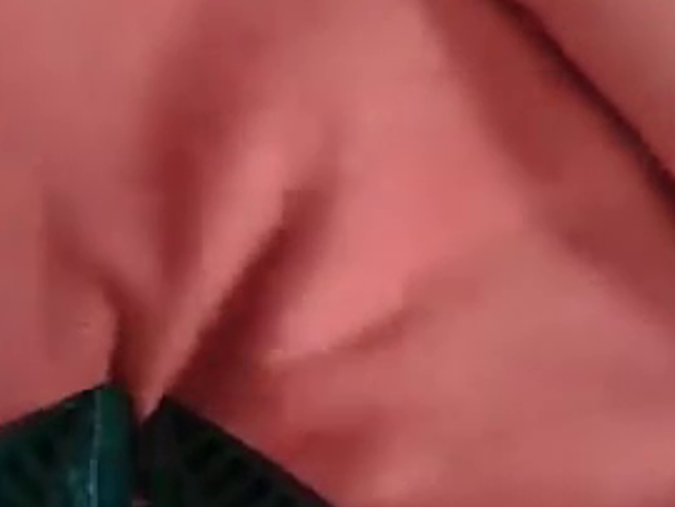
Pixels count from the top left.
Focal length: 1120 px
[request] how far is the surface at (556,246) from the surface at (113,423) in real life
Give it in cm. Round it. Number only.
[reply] 7
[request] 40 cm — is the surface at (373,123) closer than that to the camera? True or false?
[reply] true
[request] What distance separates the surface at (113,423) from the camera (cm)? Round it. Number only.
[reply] 13
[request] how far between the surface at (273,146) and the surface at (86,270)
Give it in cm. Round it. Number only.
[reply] 3
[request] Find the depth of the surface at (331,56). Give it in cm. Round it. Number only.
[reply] 15
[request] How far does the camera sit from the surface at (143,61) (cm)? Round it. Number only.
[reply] 14
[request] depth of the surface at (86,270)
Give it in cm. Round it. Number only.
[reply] 14
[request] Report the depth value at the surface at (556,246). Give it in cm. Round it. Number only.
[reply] 16
